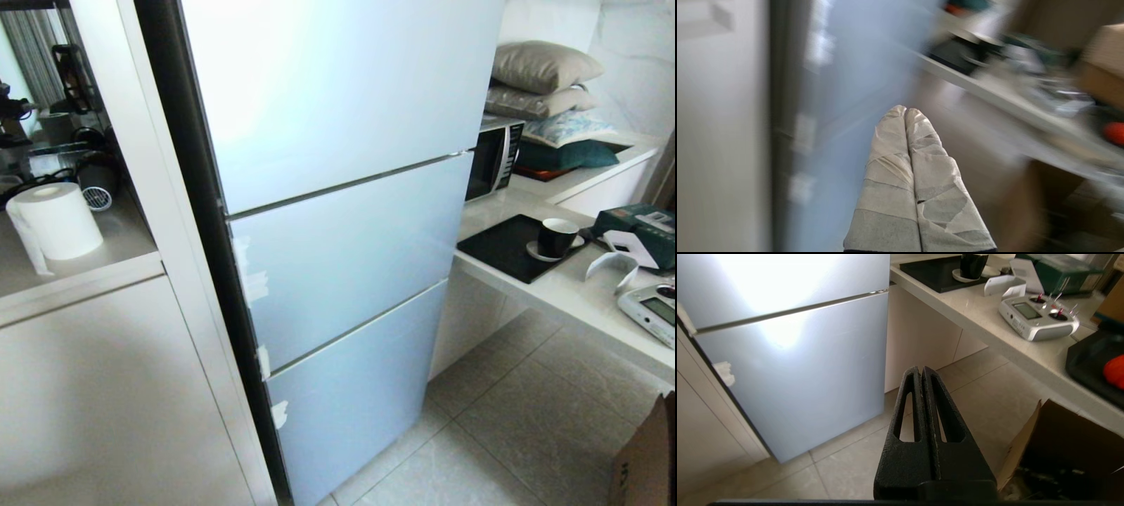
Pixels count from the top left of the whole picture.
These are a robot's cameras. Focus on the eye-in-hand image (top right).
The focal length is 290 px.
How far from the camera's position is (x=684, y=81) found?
1.288 ft

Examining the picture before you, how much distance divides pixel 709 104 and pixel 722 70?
59 mm

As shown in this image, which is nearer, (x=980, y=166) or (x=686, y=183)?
(x=686, y=183)

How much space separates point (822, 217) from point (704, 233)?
0.32 metres

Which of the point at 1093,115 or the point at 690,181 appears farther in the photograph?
the point at 1093,115

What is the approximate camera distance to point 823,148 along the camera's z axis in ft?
2.15

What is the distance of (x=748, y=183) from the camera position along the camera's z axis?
2.001 ft

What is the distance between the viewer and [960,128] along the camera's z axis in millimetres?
2394

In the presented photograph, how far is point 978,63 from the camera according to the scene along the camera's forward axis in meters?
1.23

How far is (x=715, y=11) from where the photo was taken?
1.251 feet

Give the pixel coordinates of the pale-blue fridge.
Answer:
(865,35)

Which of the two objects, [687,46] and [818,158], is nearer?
[687,46]

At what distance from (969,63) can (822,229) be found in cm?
82.6

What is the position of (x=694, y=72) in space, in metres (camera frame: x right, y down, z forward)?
(-0.294, -0.076, 0.398)

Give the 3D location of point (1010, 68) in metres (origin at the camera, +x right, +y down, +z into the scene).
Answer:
(0.451, -0.238, 1.276)

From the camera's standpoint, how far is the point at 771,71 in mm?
520

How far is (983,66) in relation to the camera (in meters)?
1.24

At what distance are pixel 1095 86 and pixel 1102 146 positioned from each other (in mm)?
315
